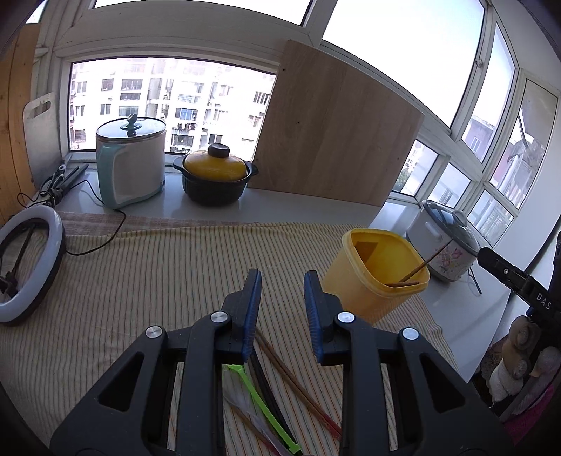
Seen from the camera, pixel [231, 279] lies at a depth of 13.2 inches.
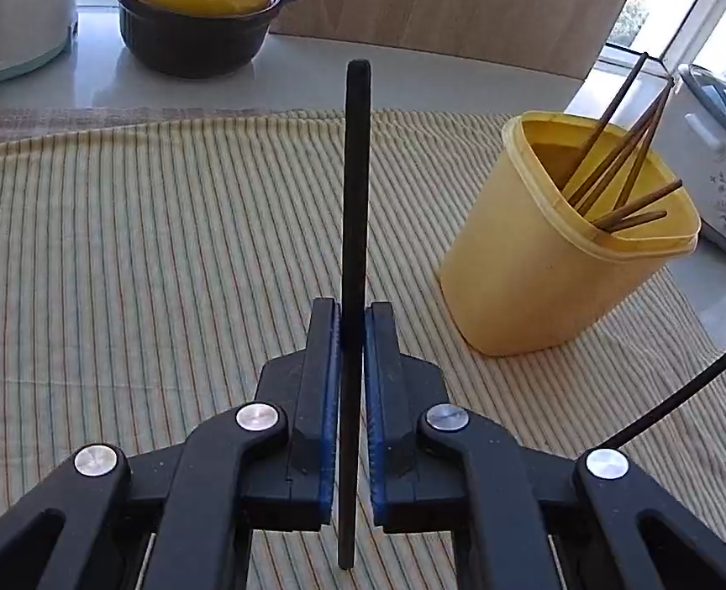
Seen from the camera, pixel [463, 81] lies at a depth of 24.0 inches.
